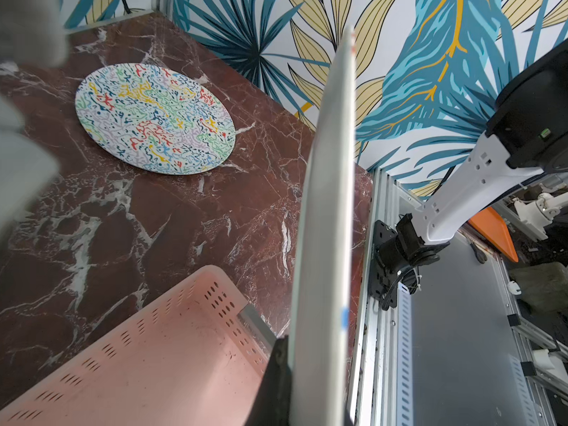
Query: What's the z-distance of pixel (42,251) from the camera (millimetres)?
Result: roughly 296 mm
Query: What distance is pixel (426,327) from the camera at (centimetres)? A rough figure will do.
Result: roughly 51 cm
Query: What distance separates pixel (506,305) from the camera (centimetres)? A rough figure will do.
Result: roughly 69 cm
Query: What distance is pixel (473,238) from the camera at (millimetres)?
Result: roughly 801 mm
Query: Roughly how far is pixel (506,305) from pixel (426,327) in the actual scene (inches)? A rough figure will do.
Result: roughly 16 in
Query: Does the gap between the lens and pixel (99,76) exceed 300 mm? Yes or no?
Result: yes
